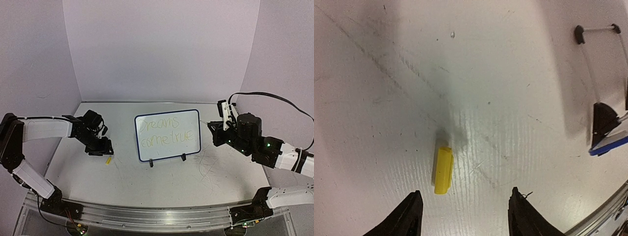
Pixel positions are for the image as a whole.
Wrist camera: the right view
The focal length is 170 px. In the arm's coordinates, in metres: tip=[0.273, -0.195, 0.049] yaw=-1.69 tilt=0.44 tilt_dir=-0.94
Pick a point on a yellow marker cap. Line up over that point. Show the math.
Yellow marker cap: pixel (443, 170)
Spot straight below the gripper: (449, 167)
Gap right in the picture ≈ -0.006 m
Gap up in the picture ≈ -0.002 m
Picture right, in the arm's axes = (cos(yaw), sin(yaw)) = (cos(-1.69), sin(-1.69)) = (-0.119, -0.993)
Picture up, in the arm's axes = (-sin(yaw), cos(yaw)) = (0.993, -0.119)
Move = gap right × picture right + gap up × picture up = -0.006 × (-0.119, -0.993) + (-0.002) × (0.993, -0.119) = (-0.001, 0.006) m
New position = tip + move = (0.273, -0.195) + (-0.001, 0.006) = (0.272, -0.189) m
Distance to move = √((-0.001)² + 0.006²) = 0.006 m
Lined up before moving (within 0.02 m)? 0.006 < 0.02, so yes
